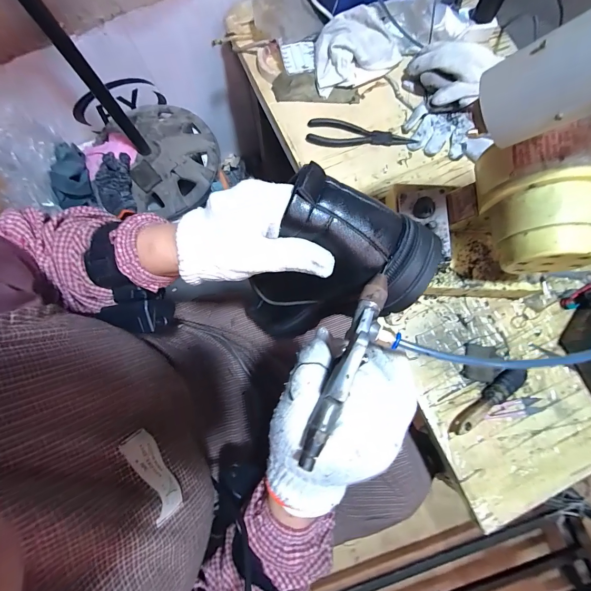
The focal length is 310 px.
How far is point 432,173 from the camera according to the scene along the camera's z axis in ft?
1.807

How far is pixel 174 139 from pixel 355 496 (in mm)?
765

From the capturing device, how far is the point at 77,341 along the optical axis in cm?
21.9

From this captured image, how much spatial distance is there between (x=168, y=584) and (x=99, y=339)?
176 millimetres

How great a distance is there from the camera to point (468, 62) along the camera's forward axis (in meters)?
0.520

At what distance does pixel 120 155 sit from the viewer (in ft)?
2.118

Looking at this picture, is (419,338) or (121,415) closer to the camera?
(121,415)

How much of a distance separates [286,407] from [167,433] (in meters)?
0.110

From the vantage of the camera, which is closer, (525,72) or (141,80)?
(525,72)

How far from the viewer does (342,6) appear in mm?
535

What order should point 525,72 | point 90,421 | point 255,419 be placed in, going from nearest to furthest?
point 90,421 → point 525,72 → point 255,419

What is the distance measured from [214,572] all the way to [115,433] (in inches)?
7.25

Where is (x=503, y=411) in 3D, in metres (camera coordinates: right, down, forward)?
(0.311, 0.173, 0.460)

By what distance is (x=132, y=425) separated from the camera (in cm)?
22.1

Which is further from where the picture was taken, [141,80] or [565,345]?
[141,80]

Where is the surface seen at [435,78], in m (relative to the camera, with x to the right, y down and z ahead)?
(0.245, -0.379, 0.538)

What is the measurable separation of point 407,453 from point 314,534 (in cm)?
30.2

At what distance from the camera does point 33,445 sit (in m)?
0.168

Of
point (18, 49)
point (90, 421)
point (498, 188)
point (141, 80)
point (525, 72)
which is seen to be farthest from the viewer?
point (141, 80)

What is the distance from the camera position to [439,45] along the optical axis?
1.735ft

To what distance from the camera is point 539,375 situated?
47.5cm

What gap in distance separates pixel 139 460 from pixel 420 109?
25.59 inches

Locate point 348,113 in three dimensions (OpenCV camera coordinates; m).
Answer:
(0.100, -0.341, 0.577)
